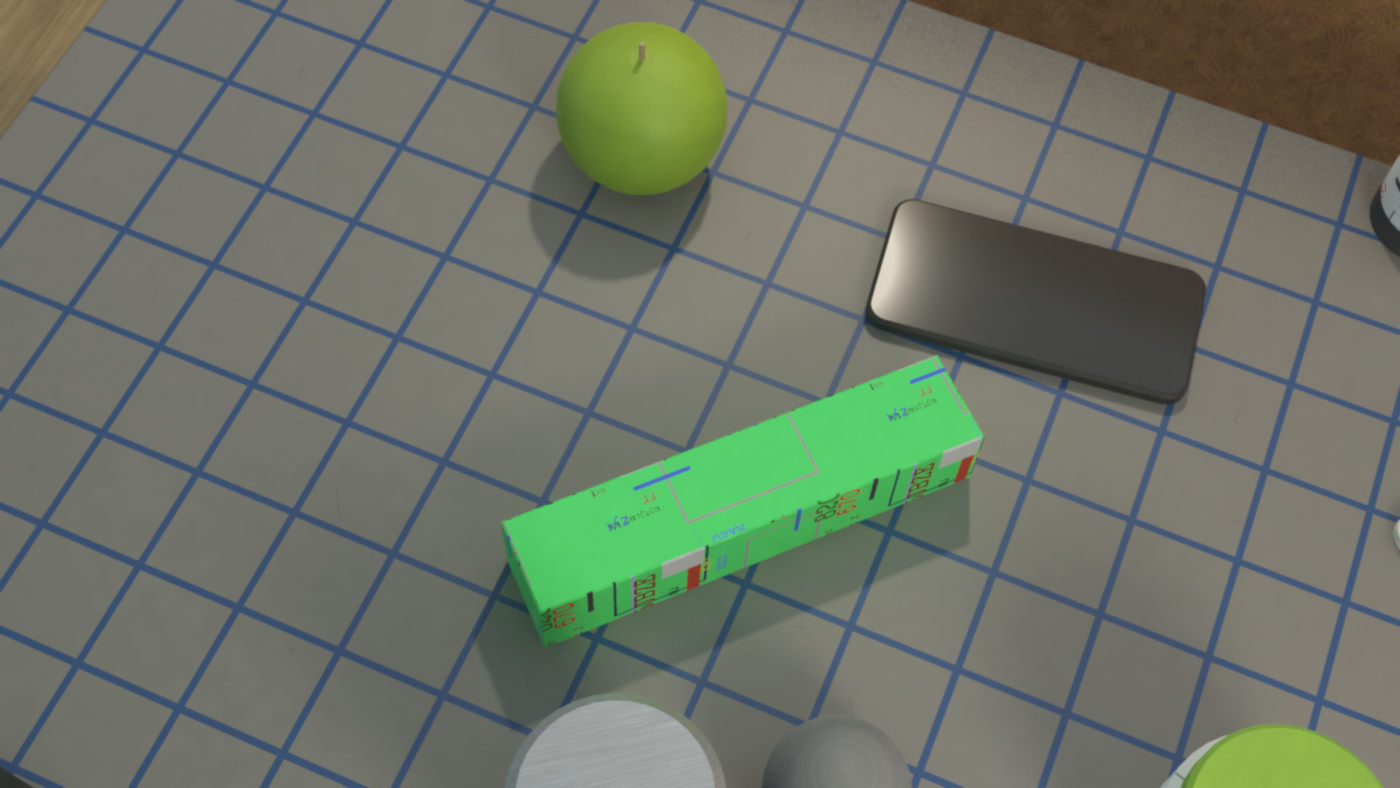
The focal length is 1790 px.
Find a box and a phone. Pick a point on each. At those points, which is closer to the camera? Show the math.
Box: at (740, 499), depth ≈ 71.9 cm
Phone: at (1038, 301), depth ≈ 80.4 cm
Compare the depths: 71.9 < 80.4
Closer to the camera: box
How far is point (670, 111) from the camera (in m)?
0.779
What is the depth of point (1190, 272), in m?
0.814
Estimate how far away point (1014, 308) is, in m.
0.802
